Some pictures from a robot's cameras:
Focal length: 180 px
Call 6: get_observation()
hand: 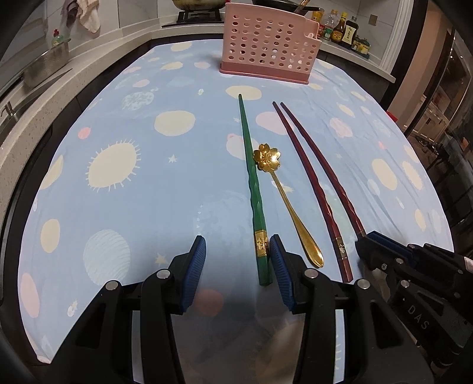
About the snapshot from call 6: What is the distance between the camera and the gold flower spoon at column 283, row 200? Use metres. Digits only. 0.151
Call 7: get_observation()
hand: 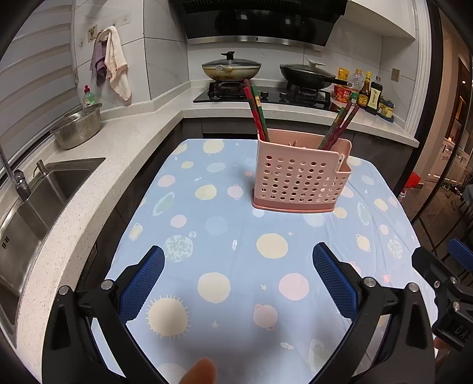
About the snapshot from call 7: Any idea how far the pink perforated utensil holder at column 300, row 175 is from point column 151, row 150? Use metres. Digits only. 0.413
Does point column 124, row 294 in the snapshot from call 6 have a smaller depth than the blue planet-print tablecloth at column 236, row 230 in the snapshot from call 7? yes
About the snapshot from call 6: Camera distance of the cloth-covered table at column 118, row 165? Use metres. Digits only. 0.154
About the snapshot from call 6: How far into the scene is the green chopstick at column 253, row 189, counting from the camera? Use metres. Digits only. 0.153
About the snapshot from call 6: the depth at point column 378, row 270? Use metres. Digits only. 0.119
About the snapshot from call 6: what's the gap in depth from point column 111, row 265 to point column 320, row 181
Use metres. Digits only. 0.062
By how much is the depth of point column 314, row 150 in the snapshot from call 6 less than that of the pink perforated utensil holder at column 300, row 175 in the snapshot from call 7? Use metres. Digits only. 0.114
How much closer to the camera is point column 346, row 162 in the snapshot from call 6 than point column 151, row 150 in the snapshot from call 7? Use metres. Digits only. 0.295
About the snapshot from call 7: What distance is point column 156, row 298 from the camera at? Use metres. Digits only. 0.221
